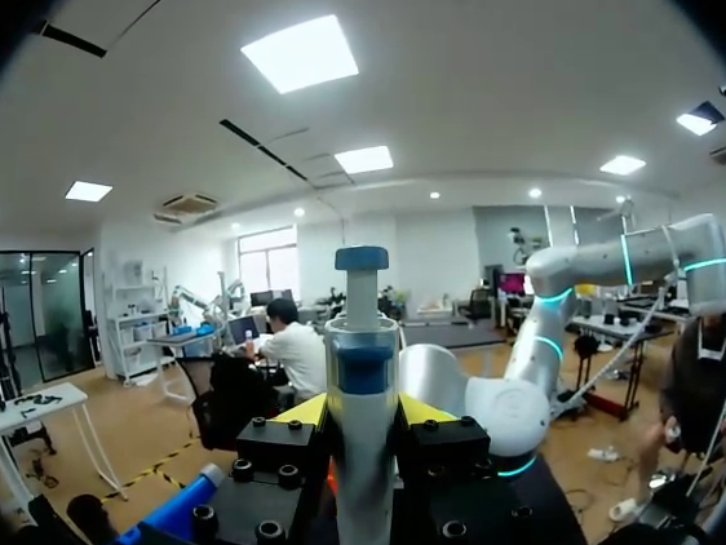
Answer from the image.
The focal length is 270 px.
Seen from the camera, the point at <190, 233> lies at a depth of 4.95 metres.
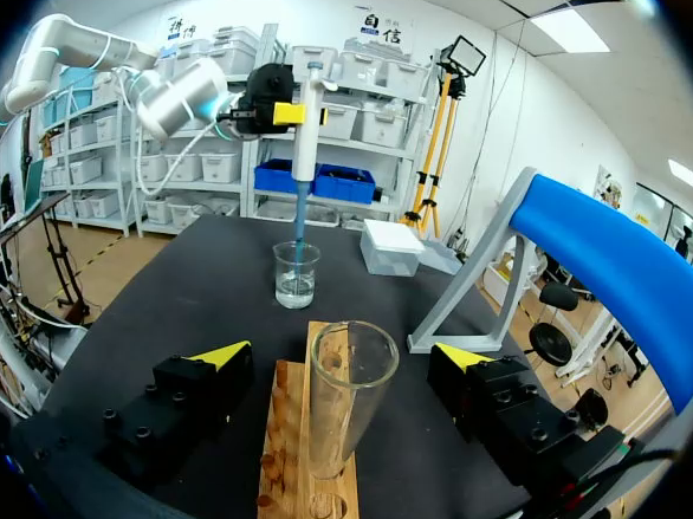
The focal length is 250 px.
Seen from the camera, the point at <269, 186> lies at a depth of 1.64 metres.
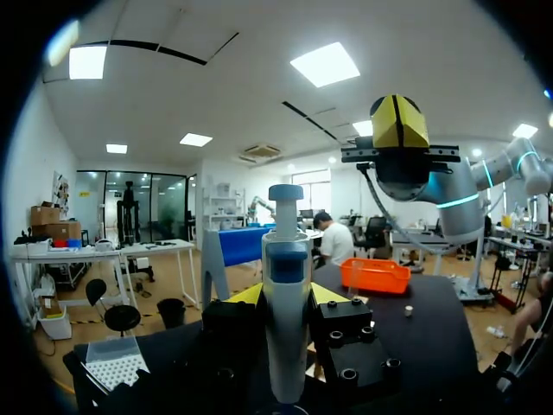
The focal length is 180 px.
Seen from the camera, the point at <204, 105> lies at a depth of 2.19 metres.
